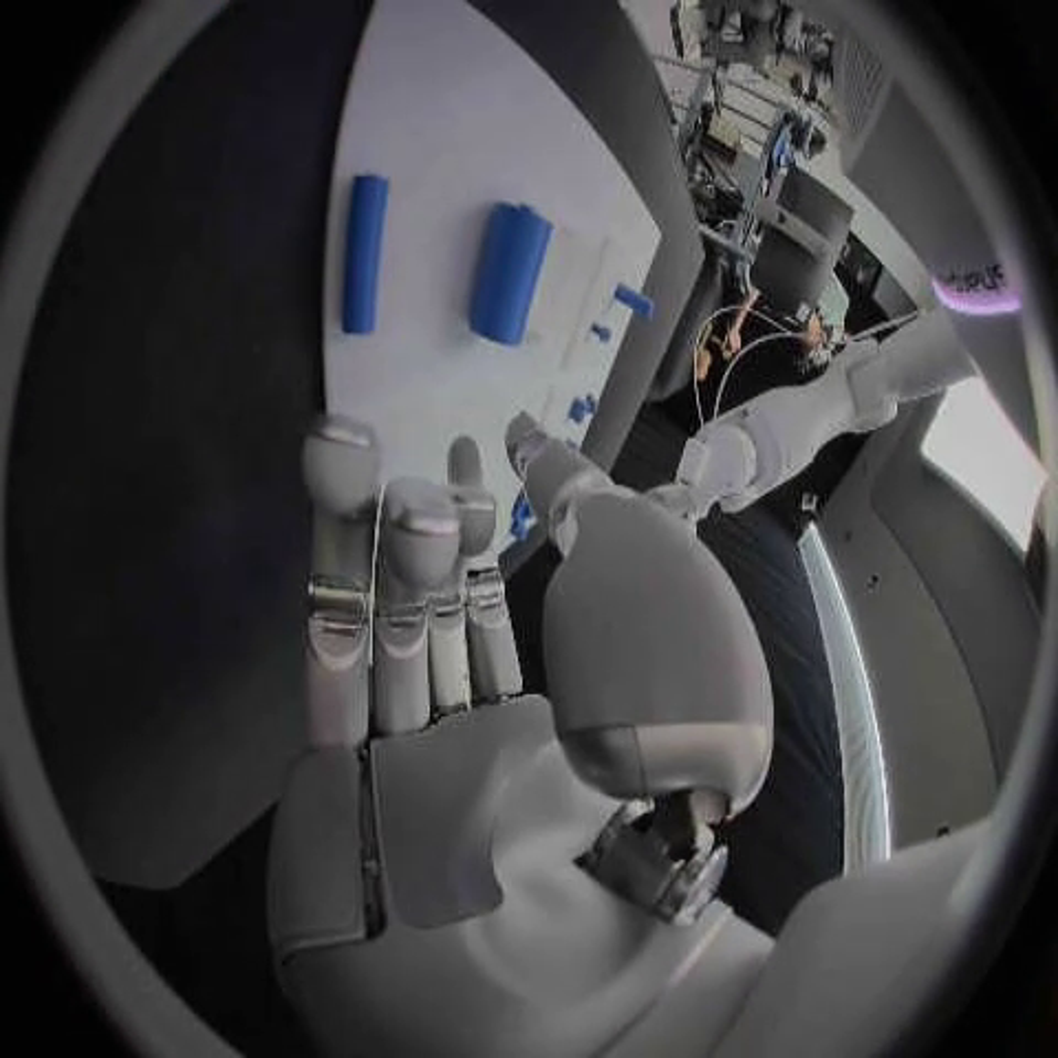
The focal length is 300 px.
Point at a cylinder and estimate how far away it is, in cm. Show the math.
Position in the image: (512, 272)
Endpoints: (487, 340), (524, 206)
Span in pixels = sqrt((524 - 487)^2 + (340 - 206)^2) = 139 px
Actual span ≈ 6.0 cm
Depth = focal length * actual span / span in pixels = 300 * 6.0 / 139 = 12.9 cm
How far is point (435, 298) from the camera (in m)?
0.133
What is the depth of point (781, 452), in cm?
31.0
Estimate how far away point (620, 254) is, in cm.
23.7
